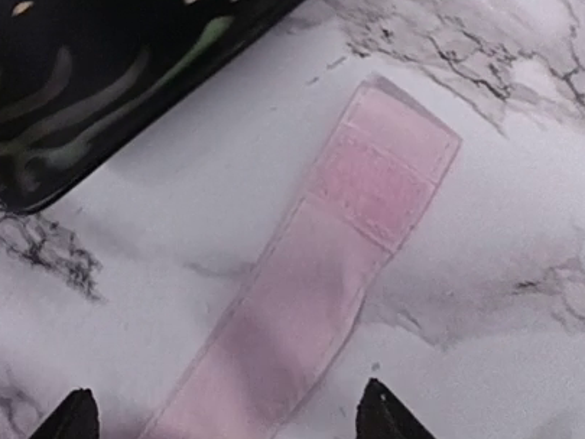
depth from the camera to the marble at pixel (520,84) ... 12.5 centimetres
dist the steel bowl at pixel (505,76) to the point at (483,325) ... not found
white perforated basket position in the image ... no white perforated basket in view
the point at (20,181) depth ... 11.2 centimetres
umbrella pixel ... not in frame
